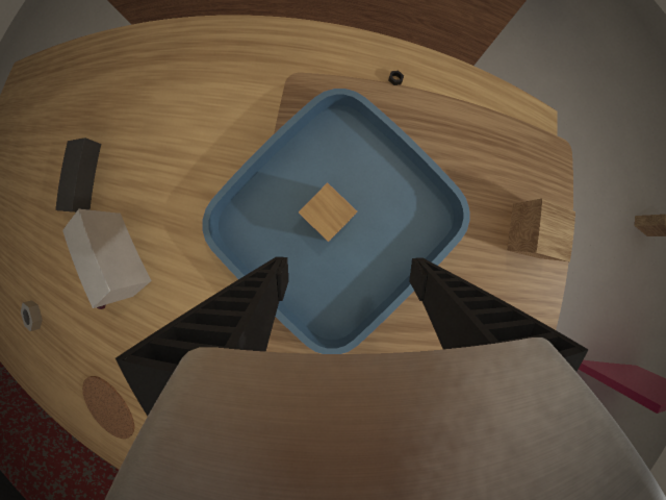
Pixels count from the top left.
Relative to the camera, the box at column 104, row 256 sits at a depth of 0.185 metres.
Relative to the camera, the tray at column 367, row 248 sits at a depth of 0.229 metres.
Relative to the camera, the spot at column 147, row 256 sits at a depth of 0.235 metres.
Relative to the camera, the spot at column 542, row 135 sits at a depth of 0.226 metres.
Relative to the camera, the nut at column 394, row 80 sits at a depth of 0.219 metres.
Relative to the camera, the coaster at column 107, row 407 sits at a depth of 0.240 metres.
